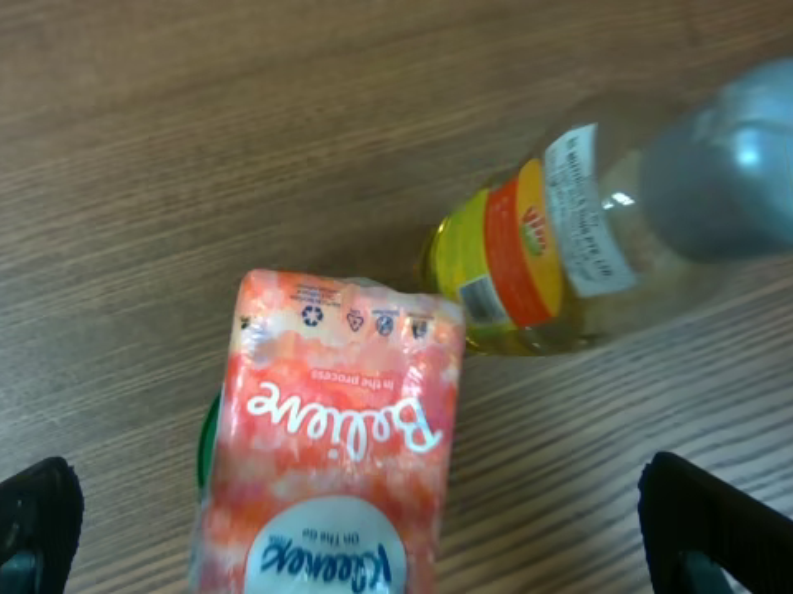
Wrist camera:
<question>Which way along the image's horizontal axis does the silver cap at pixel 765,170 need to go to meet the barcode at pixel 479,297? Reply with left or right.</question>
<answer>left</answer>
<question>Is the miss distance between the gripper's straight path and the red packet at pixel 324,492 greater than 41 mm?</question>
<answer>no</answer>
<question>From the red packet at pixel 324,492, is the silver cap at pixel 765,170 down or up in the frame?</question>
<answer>up</answer>
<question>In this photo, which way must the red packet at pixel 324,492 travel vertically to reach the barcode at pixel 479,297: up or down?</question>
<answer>up</answer>
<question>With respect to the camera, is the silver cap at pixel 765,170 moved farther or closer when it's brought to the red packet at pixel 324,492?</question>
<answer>farther</answer>
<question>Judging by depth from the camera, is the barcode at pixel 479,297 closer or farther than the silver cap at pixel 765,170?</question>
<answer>farther</answer>
